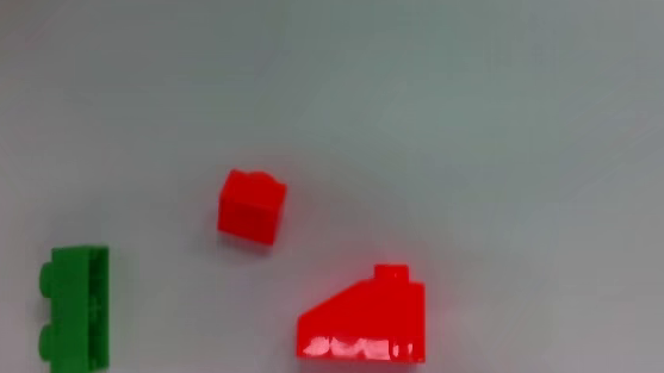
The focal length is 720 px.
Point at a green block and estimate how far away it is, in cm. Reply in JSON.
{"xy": [76, 309], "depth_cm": 18.1}
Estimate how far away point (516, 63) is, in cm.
20.5
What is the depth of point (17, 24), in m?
0.21
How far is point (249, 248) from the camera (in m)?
0.20
